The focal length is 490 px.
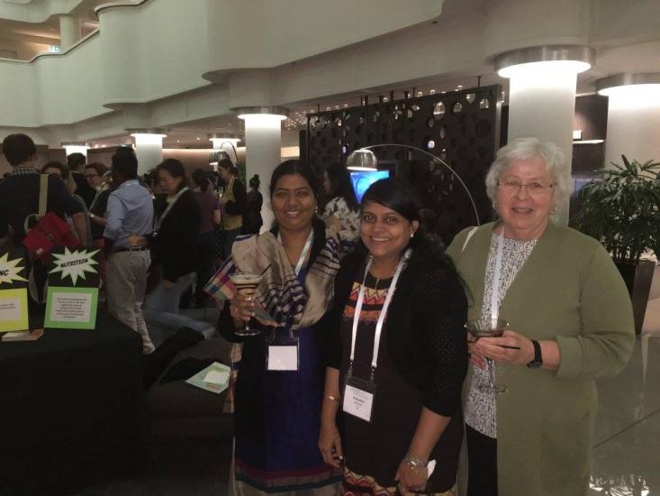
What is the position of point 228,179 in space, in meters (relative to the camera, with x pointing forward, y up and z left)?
(6.97, 0.98, 1.46)

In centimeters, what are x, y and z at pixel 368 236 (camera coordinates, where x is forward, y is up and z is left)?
(150, 3, -12)

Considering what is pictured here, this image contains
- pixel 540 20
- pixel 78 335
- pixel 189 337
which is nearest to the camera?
pixel 78 335

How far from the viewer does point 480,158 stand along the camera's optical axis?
584 centimetres

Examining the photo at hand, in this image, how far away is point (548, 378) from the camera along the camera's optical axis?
1436mm

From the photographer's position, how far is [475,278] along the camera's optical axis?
1551 millimetres

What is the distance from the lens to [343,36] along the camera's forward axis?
252 inches

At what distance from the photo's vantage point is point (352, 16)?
622 centimetres

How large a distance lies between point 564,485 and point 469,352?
492 mm

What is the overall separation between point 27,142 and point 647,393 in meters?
4.74

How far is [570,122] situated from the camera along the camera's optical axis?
4523mm

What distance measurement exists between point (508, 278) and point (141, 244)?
3.12m

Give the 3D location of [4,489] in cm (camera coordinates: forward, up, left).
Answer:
(196, -97, 131)

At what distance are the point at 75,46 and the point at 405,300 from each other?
16887 mm

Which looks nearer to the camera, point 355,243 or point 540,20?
point 355,243

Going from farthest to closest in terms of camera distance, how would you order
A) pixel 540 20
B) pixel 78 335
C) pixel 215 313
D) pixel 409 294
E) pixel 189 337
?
pixel 215 313 → pixel 540 20 → pixel 189 337 → pixel 78 335 → pixel 409 294

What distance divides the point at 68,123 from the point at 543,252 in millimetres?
17897

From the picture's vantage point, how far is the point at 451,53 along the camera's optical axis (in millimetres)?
5496

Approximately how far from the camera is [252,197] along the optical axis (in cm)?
693

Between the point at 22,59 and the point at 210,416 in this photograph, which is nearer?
the point at 210,416

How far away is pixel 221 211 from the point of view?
6.77 m

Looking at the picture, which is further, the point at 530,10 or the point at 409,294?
the point at 530,10

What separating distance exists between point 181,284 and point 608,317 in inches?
147
